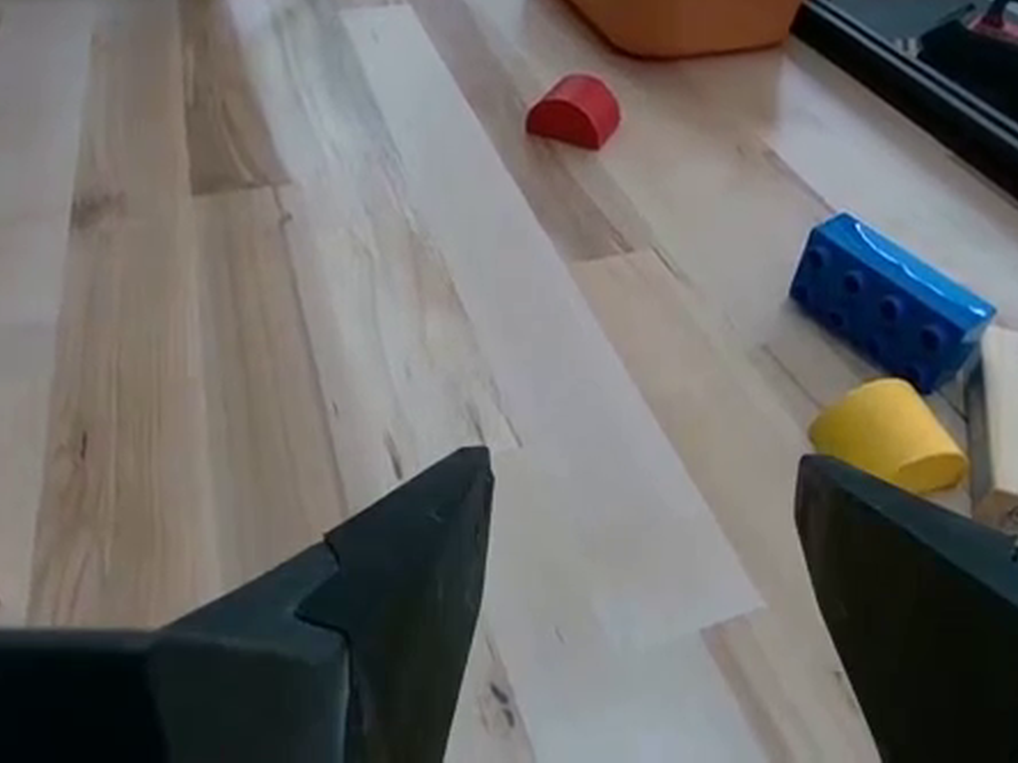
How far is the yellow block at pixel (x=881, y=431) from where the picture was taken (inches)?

Depth: 8.7 in.

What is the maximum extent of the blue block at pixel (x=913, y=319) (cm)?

around 6.4 cm

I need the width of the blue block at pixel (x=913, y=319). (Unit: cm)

3.6 cm, roughly.

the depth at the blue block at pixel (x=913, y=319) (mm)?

Roughly 246 mm.

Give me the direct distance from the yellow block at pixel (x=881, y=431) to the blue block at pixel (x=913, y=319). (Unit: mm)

About 48 mm apart.

